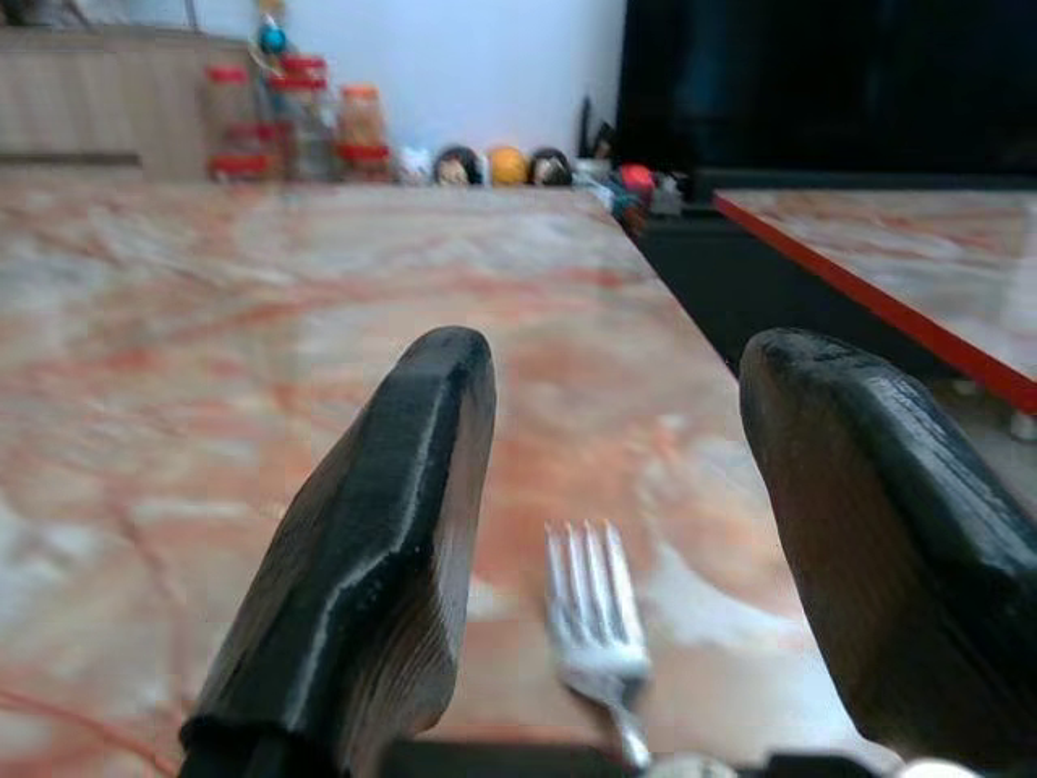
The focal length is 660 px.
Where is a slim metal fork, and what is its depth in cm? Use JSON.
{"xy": [593, 626], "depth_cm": 17.9}
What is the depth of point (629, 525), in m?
0.219
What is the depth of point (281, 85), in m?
1.334
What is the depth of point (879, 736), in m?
0.066
